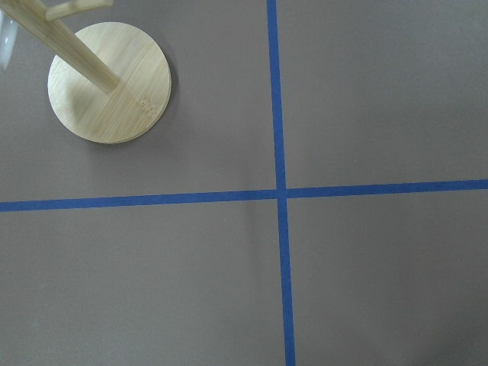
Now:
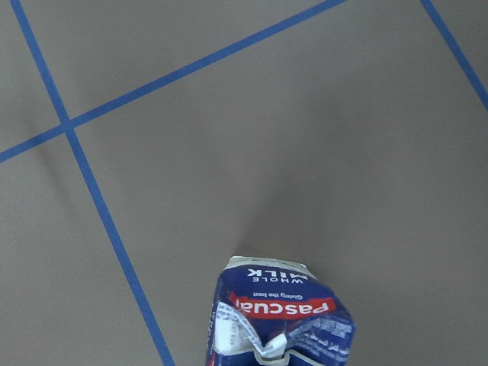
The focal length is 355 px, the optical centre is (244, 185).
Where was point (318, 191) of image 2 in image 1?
out of view
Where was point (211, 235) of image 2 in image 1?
[377, 355]
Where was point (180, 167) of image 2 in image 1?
[373, 278]
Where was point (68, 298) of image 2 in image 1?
[225, 355]
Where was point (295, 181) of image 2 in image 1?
[473, 338]
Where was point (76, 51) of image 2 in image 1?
[316, 123]
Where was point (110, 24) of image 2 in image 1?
[358, 109]
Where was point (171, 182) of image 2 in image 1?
[359, 289]
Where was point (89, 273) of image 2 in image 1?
[253, 340]
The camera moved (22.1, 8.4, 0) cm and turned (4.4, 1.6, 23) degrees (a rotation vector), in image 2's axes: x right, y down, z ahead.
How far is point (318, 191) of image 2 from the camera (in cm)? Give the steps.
Match in image 1: out of view, so can't triangulate
Depth by eye ≈ 35.5 cm
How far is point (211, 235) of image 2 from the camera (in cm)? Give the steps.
Match in image 1: (377, 355)
Lens distortion: small
With the camera's turn undone = (377, 355) rotated by (-4.4, -1.6, -23) degrees = (433, 320)
Parallax in x = 433 − 211 = 222 px
Pixels from centre = 433 − 244 = 189 px
Depth = (focal length × move right − pixels from centre × move ahead) ÷ parallax = (355 × 22.1 − 189 × 0) ÷ 222 = (7845.5 − 0) ÷ 222 = 7845.5 ÷ 222 = 35.3 cm
